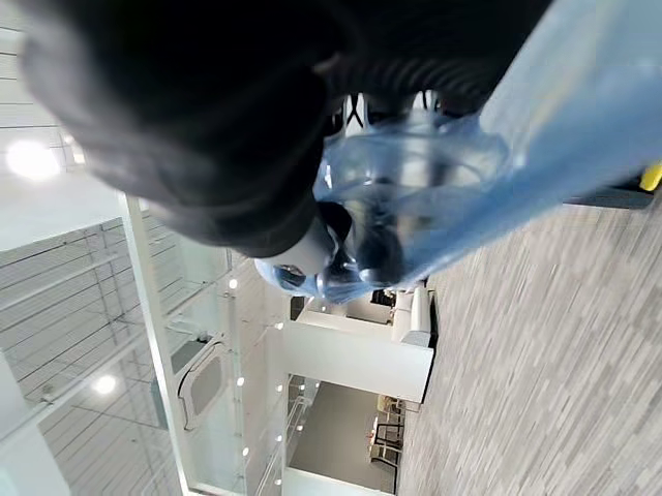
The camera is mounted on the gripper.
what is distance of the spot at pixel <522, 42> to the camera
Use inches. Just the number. 2.4
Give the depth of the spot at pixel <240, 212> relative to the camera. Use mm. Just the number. 66
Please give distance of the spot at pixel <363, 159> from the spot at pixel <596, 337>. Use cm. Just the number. 150.3
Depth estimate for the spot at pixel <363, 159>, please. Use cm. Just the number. 13.5
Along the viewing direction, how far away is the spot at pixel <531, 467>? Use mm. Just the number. 1456
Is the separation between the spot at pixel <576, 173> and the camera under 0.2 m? yep
